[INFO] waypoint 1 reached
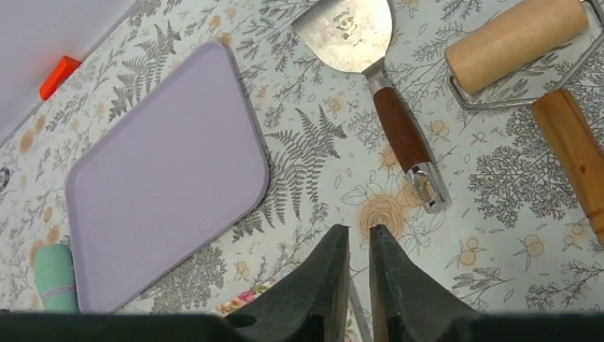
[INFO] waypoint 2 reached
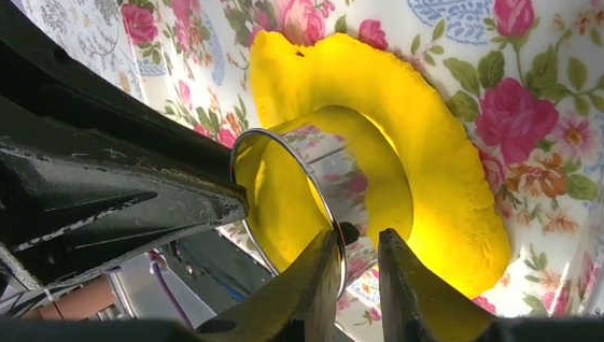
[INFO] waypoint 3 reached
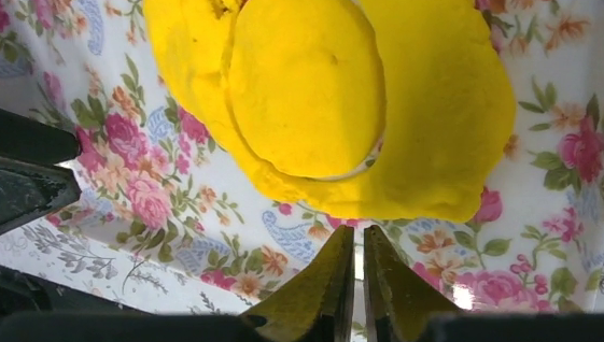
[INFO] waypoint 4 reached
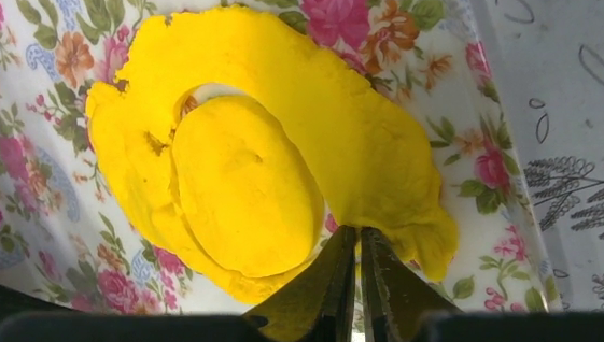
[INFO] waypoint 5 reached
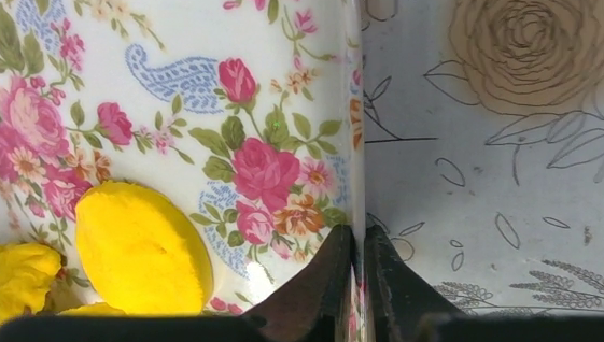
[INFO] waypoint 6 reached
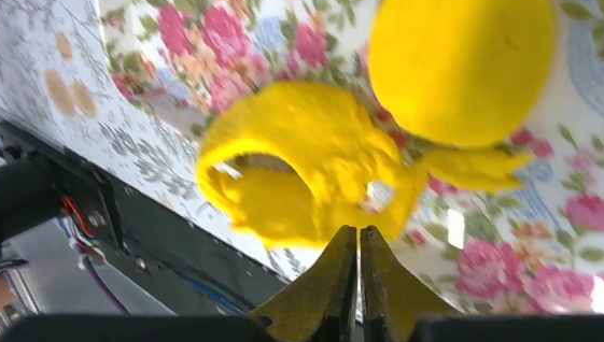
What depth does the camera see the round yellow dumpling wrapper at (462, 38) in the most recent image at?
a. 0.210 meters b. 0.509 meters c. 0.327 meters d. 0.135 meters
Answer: d. 0.135 meters
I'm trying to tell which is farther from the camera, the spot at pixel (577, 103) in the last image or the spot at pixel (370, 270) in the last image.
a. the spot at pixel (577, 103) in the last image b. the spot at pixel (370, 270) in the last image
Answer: a. the spot at pixel (577, 103) in the last image
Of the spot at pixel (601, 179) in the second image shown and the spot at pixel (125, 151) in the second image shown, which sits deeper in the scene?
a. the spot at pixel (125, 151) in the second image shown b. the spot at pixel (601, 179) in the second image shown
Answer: a. the spot at pixel (125, 151) in the second image shown
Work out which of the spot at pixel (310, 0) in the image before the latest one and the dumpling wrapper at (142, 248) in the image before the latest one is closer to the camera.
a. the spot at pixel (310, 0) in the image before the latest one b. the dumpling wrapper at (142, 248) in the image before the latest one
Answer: a. the spot at pixel (310, 0) in the image before the latest one
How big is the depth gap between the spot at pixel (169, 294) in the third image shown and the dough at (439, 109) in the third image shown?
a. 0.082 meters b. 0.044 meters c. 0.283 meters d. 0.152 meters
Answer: d. 0.152 meters
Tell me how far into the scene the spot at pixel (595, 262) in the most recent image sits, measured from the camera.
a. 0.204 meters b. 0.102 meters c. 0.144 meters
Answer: c. 0.144 meters
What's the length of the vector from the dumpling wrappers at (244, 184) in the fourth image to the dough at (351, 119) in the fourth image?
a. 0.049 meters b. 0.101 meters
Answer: a. 0.049 meters
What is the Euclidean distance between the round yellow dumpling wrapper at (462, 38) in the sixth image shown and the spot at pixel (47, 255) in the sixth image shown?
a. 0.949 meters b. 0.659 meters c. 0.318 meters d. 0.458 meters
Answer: b. 0.659 meters
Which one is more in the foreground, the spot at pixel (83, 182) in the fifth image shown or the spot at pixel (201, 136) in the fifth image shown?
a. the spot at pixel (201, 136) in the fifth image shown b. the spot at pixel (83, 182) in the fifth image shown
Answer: a. the spot at pixel (201, 136) in the fifth image shown
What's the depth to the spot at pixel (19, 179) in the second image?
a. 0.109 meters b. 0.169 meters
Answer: b. 0.169 meters
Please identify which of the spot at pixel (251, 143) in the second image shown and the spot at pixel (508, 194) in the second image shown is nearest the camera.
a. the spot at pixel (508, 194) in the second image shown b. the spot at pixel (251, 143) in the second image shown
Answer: a. the spot at pixel (508, 194) in the second image shown
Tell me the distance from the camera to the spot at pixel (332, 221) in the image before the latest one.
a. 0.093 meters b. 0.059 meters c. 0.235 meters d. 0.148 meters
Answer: d. 0.148 meters
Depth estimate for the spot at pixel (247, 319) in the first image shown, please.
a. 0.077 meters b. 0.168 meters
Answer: a. 0.077 meters
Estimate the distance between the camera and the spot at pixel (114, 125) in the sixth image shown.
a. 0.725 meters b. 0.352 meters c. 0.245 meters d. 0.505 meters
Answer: b. 0.352 meters
